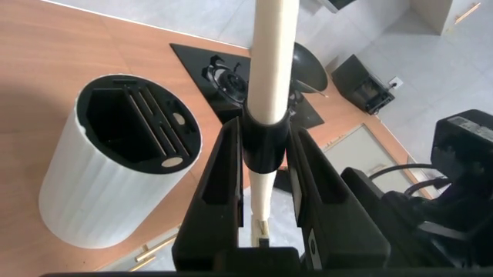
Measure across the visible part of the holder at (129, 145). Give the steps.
Real size: about 21.4 cm
Edges: (87, 248), (156, 84)
Size in pixels = sqrt((156 - 87)^2 + (248 - 84)^2) = 178 px
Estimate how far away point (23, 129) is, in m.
0.341
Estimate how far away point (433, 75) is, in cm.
153.5
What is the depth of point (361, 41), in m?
1.666
